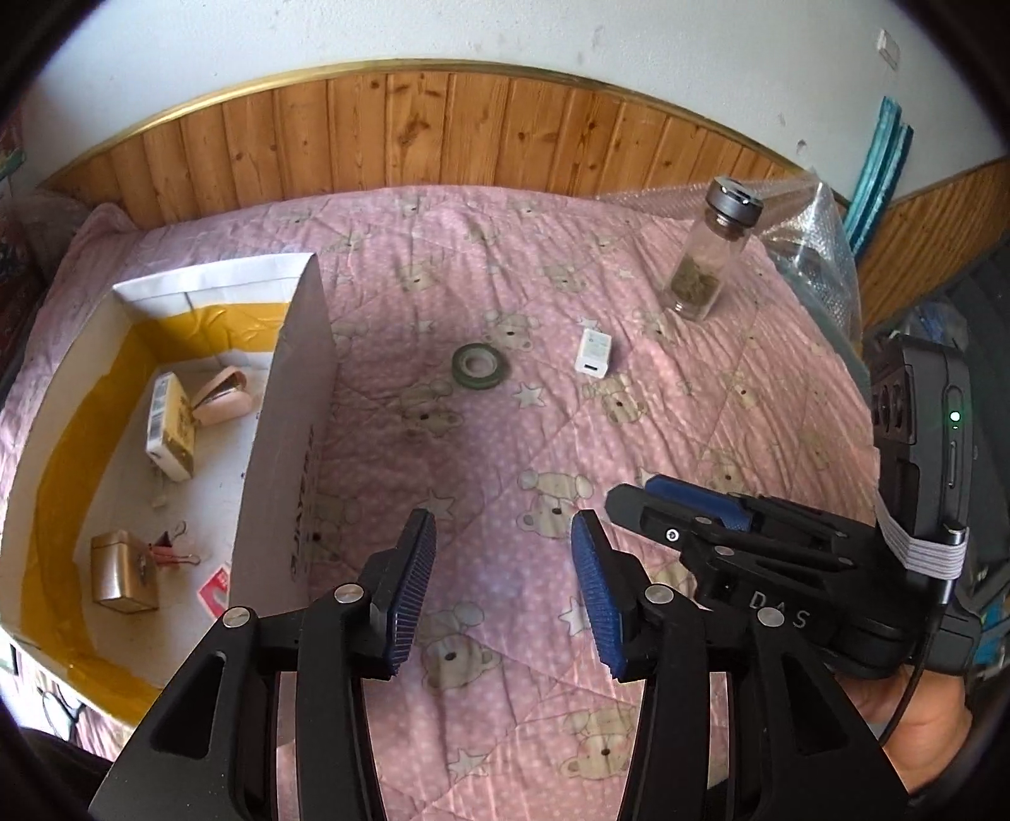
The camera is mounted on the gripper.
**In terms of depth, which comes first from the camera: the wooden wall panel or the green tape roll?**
green tape roll

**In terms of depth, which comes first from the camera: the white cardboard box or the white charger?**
white cardboard box

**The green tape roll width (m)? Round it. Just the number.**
0.05

